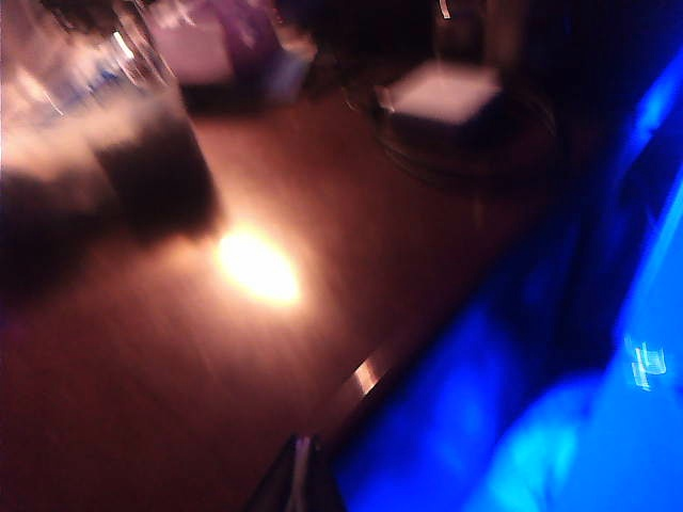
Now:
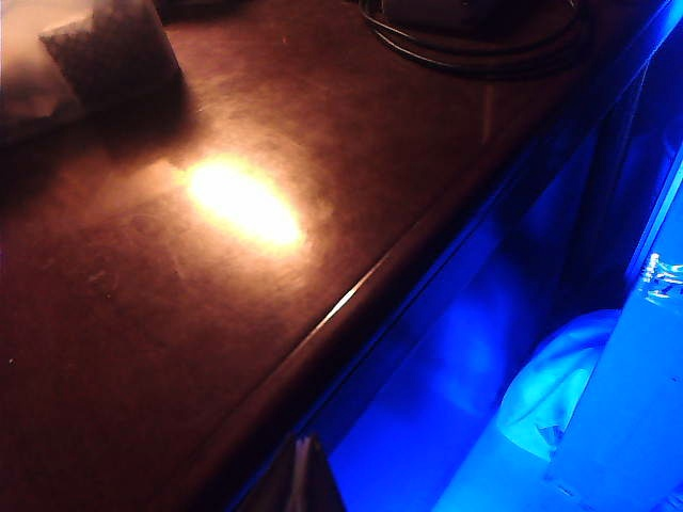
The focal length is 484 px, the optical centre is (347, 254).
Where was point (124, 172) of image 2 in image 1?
[151, 257]
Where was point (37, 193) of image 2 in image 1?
[72, 273]
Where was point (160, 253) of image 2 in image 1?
[184, 339]
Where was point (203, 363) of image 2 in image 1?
[220, 447]
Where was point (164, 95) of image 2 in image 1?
[191, 186]
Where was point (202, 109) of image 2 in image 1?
[225, 202]
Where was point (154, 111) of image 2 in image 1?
[181, 201]
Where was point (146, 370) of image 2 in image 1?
[169, 451]
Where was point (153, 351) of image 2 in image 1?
[176, 433]
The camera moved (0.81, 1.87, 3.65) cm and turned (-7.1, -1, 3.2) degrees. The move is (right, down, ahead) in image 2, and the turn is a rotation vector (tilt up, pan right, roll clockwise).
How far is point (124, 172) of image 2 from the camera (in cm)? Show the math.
Same point in image 1: (151, 257)
Lens distortion: small
With the camera's turn undone = (151, 257) rotated by (7.1, 1, -3.2) degrees = (159, 208)
Disparity in y = 208 − 172 = 36 px
Pixels from centre = 208 − 254 = -46 px
Depth = (focal length × move down − pixels from centre × move ahead) / disparity = (484 × 1.87 − (-46) × 3.65) / 36 = (905.08 − (-167.9)) / 36 = 1072.98 / 36 = 29.8 cm
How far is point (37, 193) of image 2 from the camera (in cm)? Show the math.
Same point in image 1: (72, 273)
Lens distortion: small
With the camera's turn undone = (72, 273) rotated by (7.1, 1, -3.2) degrees = (83, 228)
Disparity in x = 83 − 37 = 46 px
Pixels from centre = 83 − 347 = -264 px
Depth = (focal length × move right − pixels from centre × move ahead) / disparity = (484 × 0.81 − (-264) × 3.65) / 46 = (392.04 − (-963.6)) / 46 = 1355.64 / 46 = 29.5 cm
